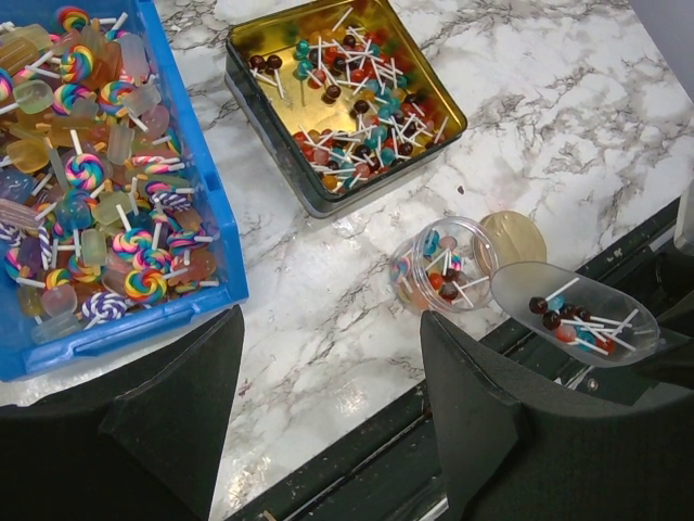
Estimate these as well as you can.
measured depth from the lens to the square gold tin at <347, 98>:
16.9 inches
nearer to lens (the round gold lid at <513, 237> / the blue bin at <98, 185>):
the blue bin
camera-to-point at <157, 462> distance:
3.3 inches
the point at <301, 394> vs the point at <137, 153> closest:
the point at <137, 153>
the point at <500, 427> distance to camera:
2.8 inches
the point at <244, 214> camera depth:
14.7 inches
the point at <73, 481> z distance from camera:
2.4 inches
